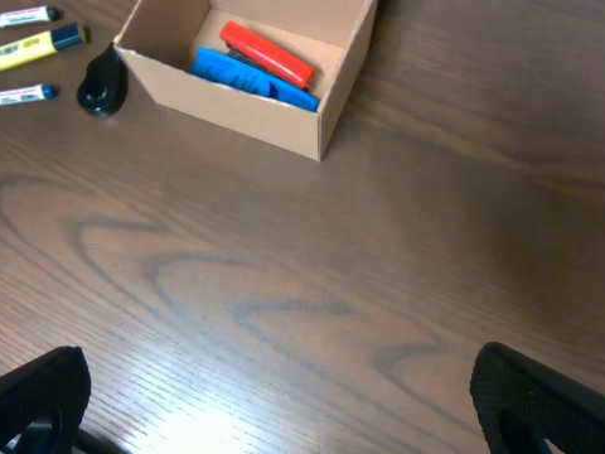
The camera is separated from the point at (527,257) by 38.6 centimeters.
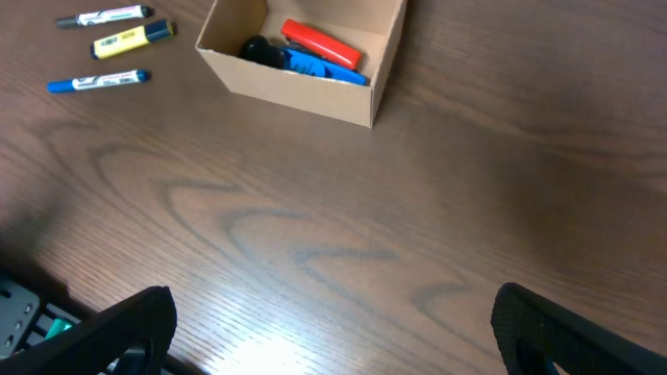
The camera is separated from the point at (447,207) by 38.2 centimeters.
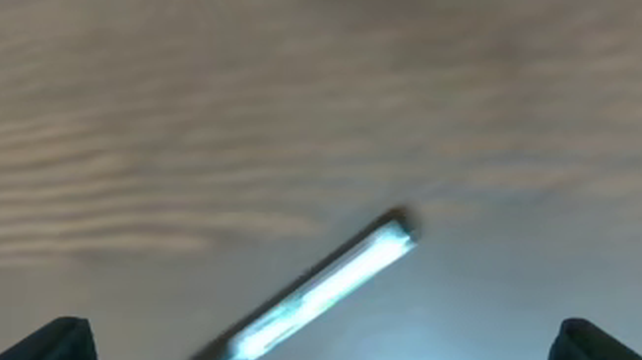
The camera is separated from the point at (272,248) by 32.3 centimeters.
